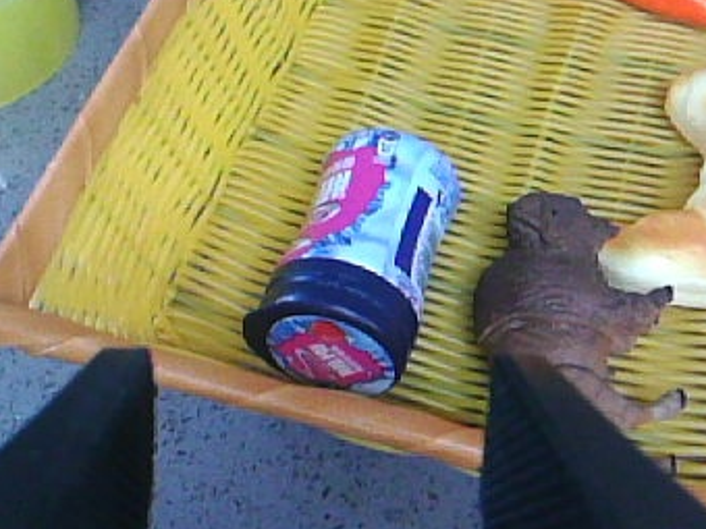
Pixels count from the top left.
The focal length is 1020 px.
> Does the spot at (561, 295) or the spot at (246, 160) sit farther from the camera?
The spot at (246, 160)
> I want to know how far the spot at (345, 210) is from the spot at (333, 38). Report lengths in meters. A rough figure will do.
0.13 m
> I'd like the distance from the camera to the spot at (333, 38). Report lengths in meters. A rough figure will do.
0.42 m
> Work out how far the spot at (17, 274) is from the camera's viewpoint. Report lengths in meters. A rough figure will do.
0.27 m
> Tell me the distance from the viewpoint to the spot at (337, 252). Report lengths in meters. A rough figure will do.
0.30 m
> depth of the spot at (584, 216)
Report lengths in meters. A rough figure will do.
0.34 m
